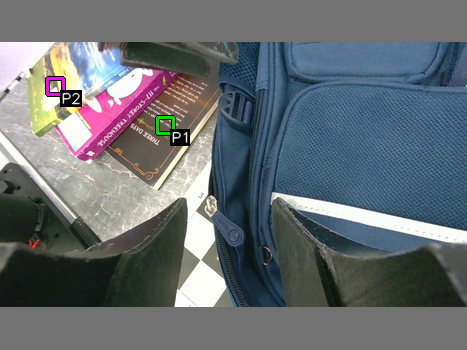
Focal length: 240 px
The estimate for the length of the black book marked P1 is 16.8 centimeters.
